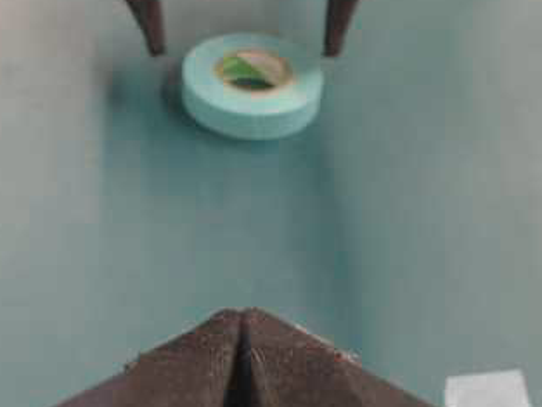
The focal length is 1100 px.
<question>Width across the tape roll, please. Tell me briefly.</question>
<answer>Probably around 54 mm.</answer>
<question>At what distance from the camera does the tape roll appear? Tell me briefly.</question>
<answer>Roughly 433 mm from the viewpoint.</answer>
